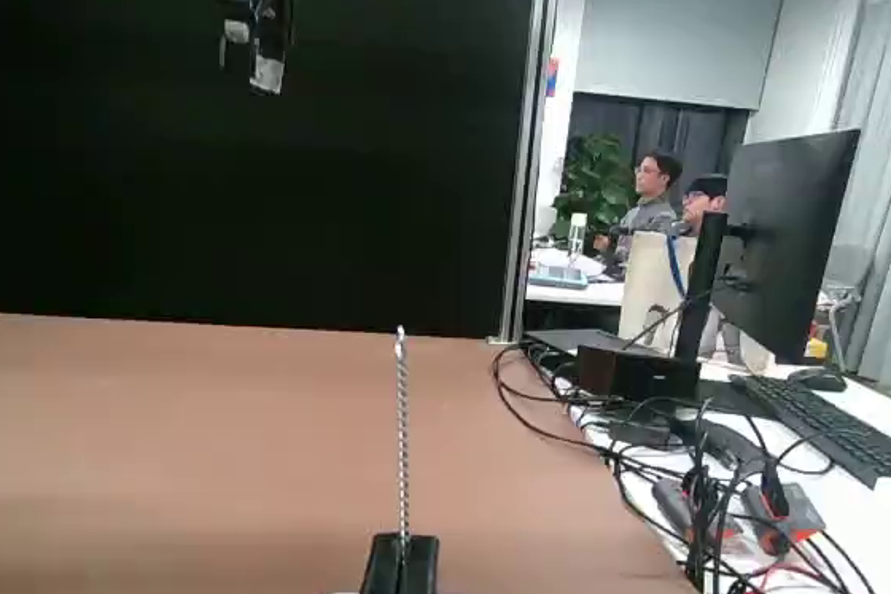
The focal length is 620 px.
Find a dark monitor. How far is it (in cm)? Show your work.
Pixel: (791, 231)
Edge pixels: (748, 335), (798, 138)
Apparent span = √((798 − 748)² + (335 − 138)²) = 203 px
Physical span ≈ 31.0 cm
Distance from the camera = focal length × physical span ÷ apparent span = 620 × 31.0 ÷ 203 = 94.7 cm
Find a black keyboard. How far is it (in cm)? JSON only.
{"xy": [847, 427], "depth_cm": 96.3}
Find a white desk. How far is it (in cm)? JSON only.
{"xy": [871, 526], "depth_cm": 70.4}
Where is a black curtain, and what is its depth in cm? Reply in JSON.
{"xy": [252, 207], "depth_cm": 123.7}
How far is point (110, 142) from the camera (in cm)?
117.9
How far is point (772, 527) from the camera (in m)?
0.638
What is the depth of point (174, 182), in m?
1.210
